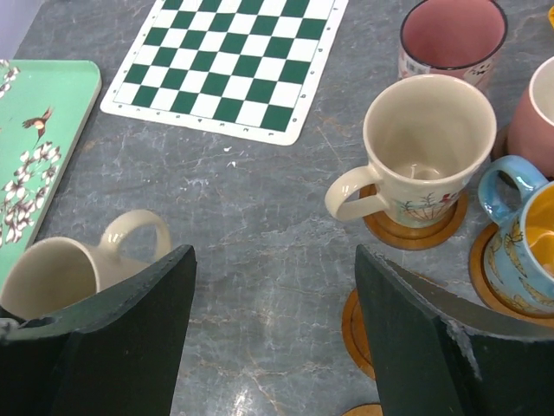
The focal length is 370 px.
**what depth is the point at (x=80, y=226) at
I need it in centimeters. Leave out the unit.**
52

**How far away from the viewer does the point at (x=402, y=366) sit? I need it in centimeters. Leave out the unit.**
9

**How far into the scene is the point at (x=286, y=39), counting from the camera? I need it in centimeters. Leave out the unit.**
53

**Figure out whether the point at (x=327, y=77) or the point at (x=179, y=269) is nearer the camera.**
point at (x=179, y=269)

